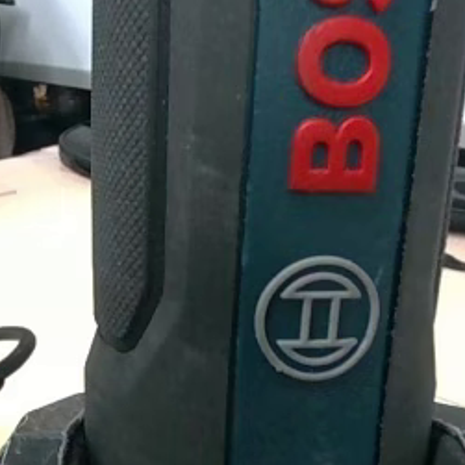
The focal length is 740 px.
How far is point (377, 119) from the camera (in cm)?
6.2
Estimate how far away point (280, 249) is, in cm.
6.3
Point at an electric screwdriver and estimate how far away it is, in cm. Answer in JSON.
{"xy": [282, 49], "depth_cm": 6.0}
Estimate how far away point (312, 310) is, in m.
0.065
